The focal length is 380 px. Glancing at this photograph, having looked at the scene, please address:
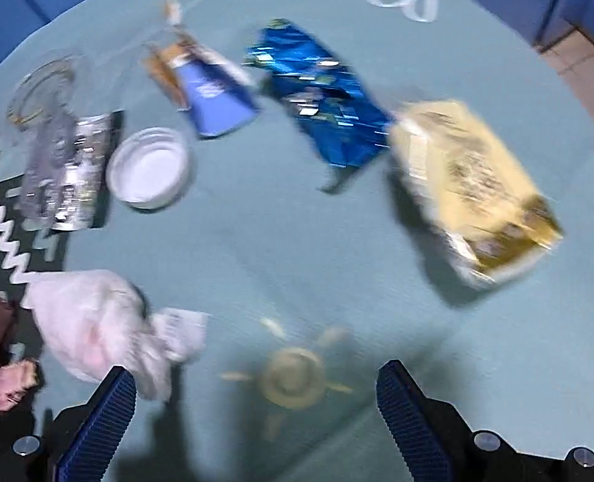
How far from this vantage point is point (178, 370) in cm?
13.7

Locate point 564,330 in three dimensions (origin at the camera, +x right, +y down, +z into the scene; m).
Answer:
(0.112, 0.034, 0.125)

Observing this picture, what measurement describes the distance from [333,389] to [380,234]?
62 millimetres

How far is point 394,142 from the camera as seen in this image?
0.124 meters

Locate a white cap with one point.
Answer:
(150,167)

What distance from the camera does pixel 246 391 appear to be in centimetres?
13.2

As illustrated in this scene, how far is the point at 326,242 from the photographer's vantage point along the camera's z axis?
14.8 cm

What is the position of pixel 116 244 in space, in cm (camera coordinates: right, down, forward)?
(-8.2, 0.1, 15.9)

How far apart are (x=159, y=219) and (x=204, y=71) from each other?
0.085 metres

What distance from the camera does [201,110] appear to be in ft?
0.572

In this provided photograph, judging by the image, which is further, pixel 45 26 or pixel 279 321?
pixel 45 26

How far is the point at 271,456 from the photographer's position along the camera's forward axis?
0.123m

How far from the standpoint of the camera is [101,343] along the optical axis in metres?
0.117

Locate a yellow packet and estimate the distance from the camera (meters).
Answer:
[472, 189], 0.125 meters

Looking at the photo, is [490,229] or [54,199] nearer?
[490,229]

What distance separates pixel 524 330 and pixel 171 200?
6.29 inches

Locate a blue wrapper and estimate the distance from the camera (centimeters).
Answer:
(321, 97), 14.8 centimeters

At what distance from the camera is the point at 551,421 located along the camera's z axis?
0.372ft

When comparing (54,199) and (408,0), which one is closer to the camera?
(54,199)

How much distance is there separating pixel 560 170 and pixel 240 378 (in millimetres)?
174
